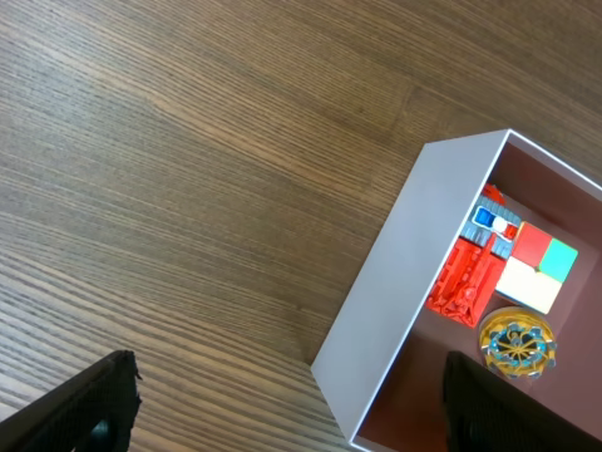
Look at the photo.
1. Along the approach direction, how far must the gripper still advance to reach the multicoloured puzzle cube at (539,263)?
0.16 meters
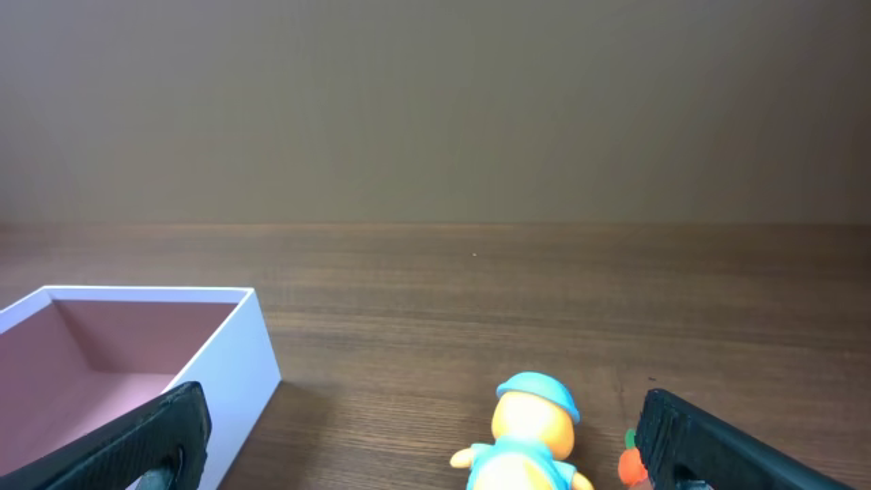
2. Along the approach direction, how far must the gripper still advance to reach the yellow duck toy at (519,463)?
0.09 meters
